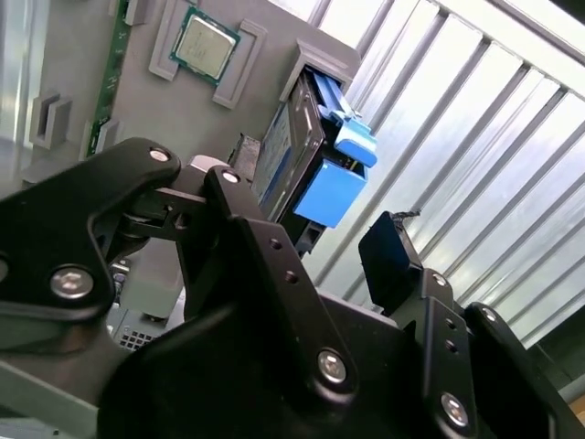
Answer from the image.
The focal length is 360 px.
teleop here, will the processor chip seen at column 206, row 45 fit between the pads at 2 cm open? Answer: no
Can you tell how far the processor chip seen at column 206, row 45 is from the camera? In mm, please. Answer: It's roughly 242 mm from the lens.
